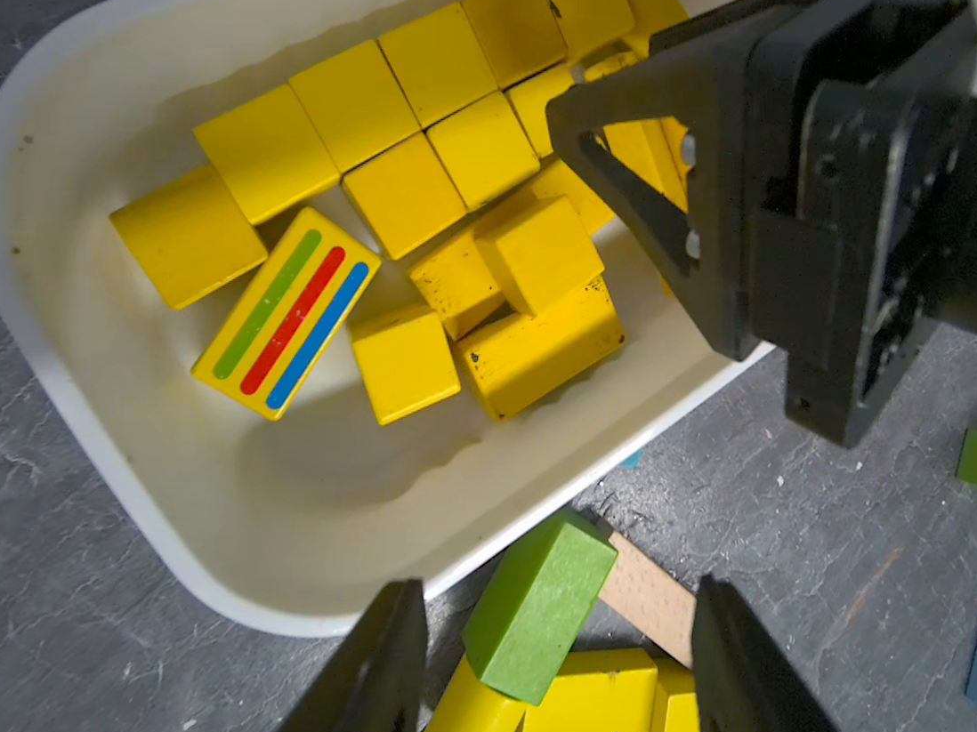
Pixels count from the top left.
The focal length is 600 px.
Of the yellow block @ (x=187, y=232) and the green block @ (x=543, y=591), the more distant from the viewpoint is the green block.
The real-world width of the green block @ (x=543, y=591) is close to 3.8 centimetres.
